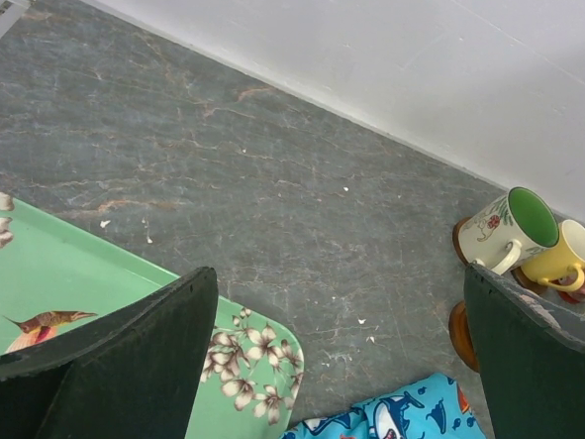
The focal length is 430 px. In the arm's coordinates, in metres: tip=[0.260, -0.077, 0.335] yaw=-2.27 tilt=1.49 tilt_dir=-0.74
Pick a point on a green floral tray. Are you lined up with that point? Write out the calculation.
Green floral tray: at (21, 275)
Spot straight below the gripper: (178, 423)
Error right in the image: about -0.162 m
Error up in the image: about 0.111 m
Image right, in the arm's axes = (cos(yaw), sin(yaw)) = (cos(-2.27), sin(-2.27)) = (-0.644, -0.765)
Image up, in the arm's axes = (-sin(yaw), cos(yaw)) = (0.765, -0.644)
Move = error right * image right + error up * image up = -0.162 * (-0.644, -0.765) + 0.111 * (0.765, -0.644) = (0.189, 0.052) m
Target = tip + move = (0.260, -0.077) + (0.189, 0.052) = (0.449, -0.025) m
Length of the move = sqrt(0.189^2 + 0.052^2) = 0.196 m
Lined up (within 0.02 m)? 0.196 >= 0.02, so no
